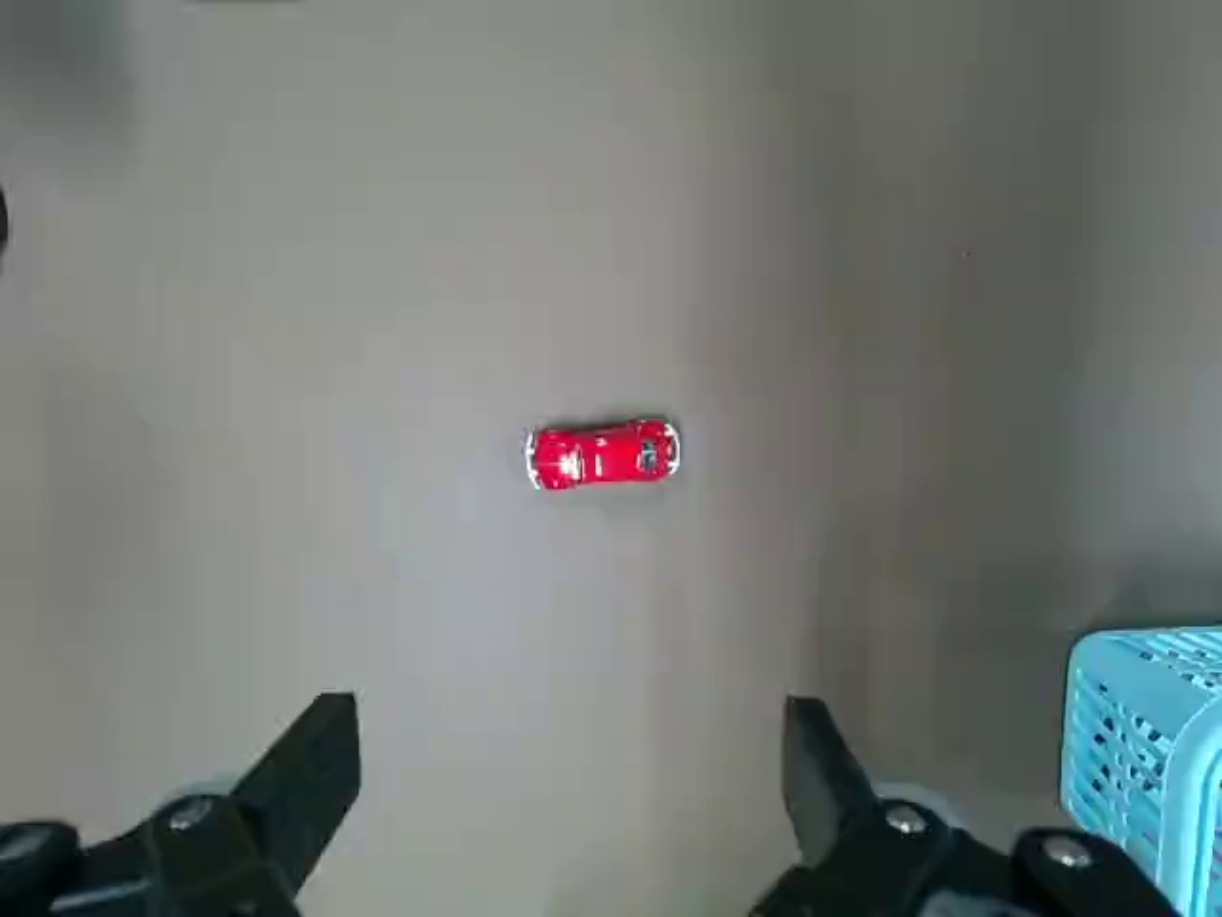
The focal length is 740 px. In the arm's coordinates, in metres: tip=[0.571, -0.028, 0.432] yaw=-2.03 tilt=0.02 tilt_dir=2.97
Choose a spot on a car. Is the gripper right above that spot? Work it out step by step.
Car: at (602, 457)
Spot straight below the gripper: (609, 459)
Gap right in the picture ≈ -0.005 m
Gap up in the picture ≈ 0.001 m
Picture right, in the arm's axes = (cos(yaw), sin(yaw)) = (cos(-2.03), sin(-2.03)) = (-0.443, -0.896)
Picture up, in the arm's axes = (-sin(yaw), cos(yaw)) = (0.896, -0.443)
Move = gap right × picture right + gap up × picture up = -0.005 × (-0.443, -0.896) + 0.001 × (0.896, -0.443) = (0.003, 0.004) m
Goal = tip + move = (0.571, -0.028) + (0.003, 0.004) = (0.574, -0.024) m
Distance to move = √(0.003² + 0.004²) = 0.005 m
Lined up (within 0.02 m)? 0.005 < 0.02, so yes
